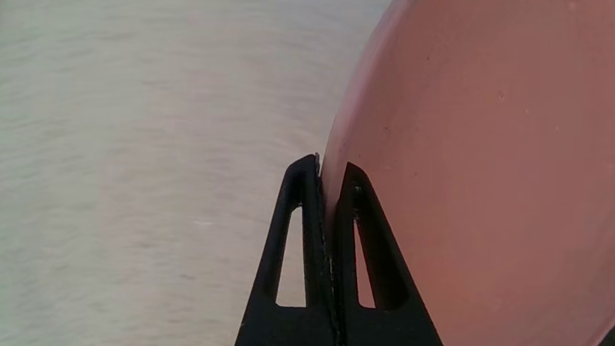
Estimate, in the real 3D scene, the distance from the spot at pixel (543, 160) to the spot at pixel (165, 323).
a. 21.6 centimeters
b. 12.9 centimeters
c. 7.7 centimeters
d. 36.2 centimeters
a
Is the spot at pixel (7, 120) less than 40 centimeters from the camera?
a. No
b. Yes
b
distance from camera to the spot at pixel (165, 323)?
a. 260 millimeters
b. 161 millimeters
a
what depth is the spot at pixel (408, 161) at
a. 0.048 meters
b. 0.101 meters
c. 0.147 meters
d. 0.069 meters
c
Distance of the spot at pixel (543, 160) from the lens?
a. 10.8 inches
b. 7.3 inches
b
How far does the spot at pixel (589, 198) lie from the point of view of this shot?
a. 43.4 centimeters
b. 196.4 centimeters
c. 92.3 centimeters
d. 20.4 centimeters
d
